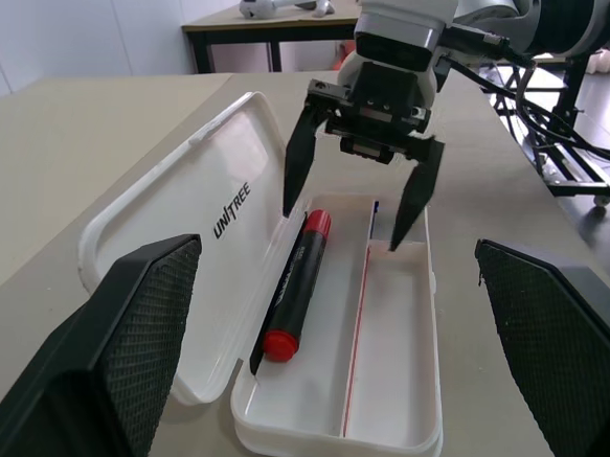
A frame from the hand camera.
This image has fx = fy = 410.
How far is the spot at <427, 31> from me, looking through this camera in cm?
20.8cm

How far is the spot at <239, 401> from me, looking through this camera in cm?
19.4cm

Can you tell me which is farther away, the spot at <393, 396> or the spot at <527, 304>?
The spot at <393, 396>

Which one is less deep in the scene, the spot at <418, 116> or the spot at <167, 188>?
The spot at <167, 188>

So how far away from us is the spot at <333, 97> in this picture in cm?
24.3cm

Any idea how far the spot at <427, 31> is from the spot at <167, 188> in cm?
15.1cm

